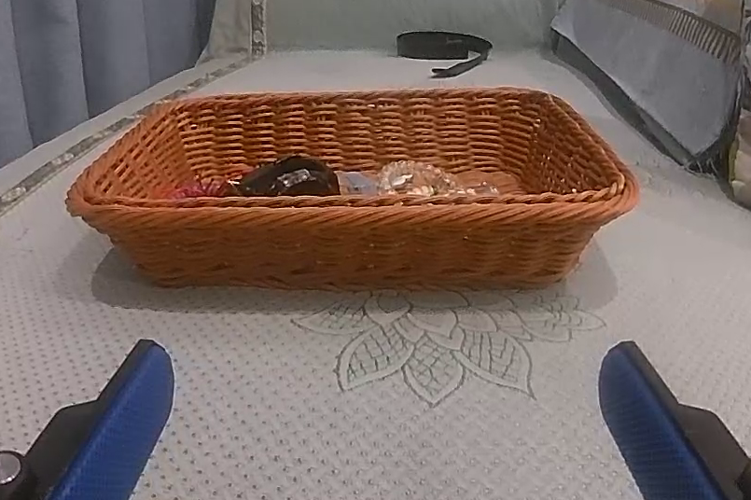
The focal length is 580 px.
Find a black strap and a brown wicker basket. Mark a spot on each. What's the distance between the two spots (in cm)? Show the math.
Black strap: at (426, 46), depth ≈ 107.8 cm
Brown wicker basket: at (524, 239), depth ≈ 26.8 cm
Difference in the image plane ≈ 31.4 cm
Depth difference = 107.8 - 26.8 = 81.0 cm
Straight-line distance = sqrt(difference in the image plane^2 + depth difference^2) = sqrt(31.4^2 + 81.0^2) = 86.9 cm
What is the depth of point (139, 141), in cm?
34.7
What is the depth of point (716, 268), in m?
0.326
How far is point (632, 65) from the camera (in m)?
0.712
